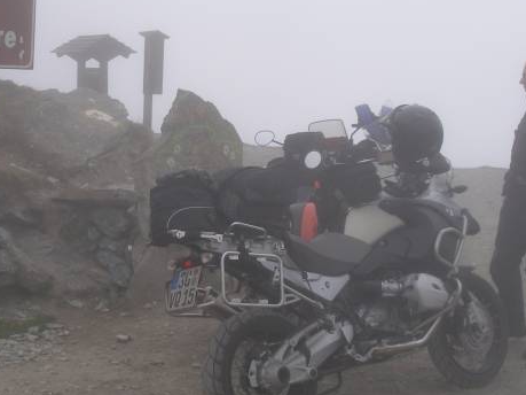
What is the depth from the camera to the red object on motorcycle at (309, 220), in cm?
495.3
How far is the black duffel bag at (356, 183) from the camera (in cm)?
539.8
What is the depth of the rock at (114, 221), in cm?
758.6
